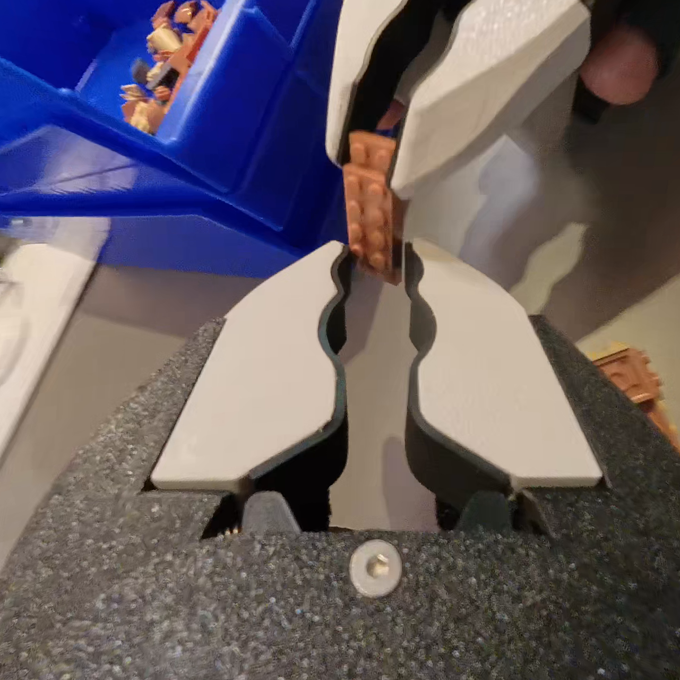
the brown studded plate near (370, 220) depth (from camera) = 11.8 centimeters
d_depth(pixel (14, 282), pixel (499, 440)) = 36.7 centimeters
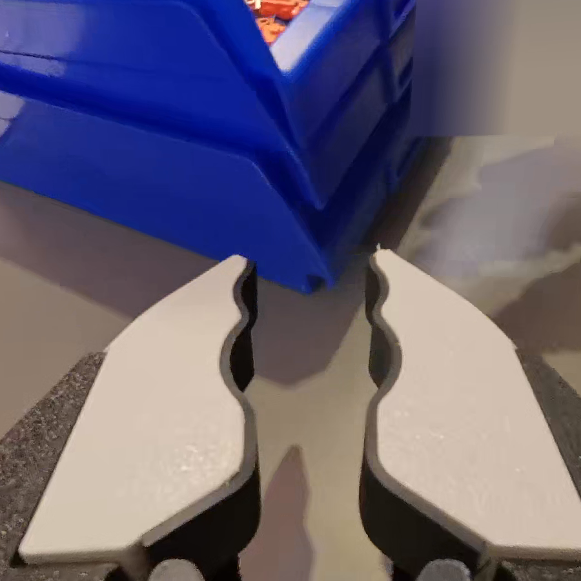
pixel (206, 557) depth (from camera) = 7.2 centimeters
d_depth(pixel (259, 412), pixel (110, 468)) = 15.5 centimeters
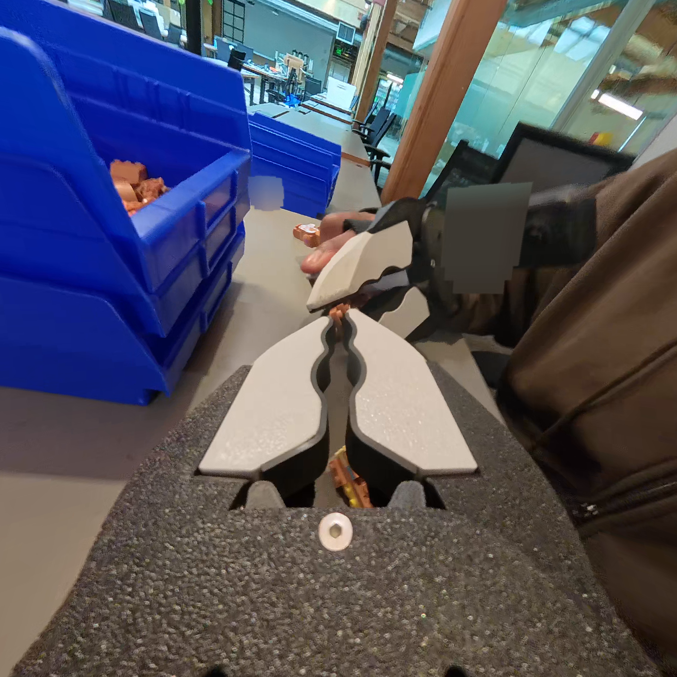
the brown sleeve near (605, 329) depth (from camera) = 24.5 centimeters
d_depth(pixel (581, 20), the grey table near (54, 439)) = 276.8 centimeters
